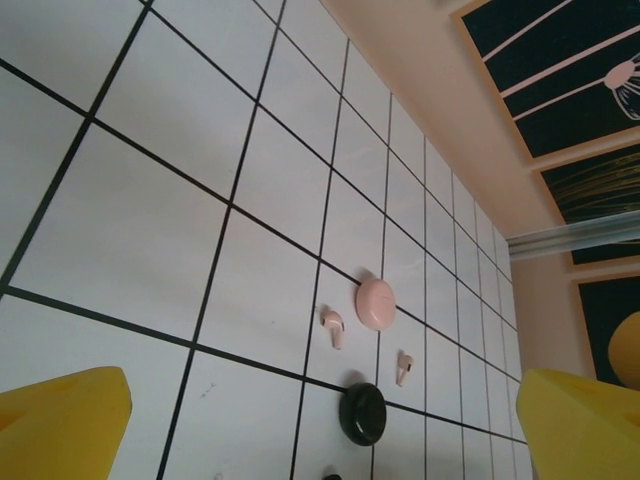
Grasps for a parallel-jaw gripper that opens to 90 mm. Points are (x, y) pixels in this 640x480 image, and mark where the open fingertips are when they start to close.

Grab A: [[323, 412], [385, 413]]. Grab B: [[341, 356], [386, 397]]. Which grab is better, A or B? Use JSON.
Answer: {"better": "A", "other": "slips"}

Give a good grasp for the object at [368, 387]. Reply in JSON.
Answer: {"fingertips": [[355, 459], [357, 370]]}

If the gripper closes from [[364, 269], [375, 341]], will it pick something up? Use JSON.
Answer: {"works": true}

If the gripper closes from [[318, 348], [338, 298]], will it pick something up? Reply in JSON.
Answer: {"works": true}

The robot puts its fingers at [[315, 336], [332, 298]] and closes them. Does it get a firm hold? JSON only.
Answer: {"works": true}

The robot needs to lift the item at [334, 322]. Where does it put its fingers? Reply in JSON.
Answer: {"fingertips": [[316, 345], [343, 312]]}

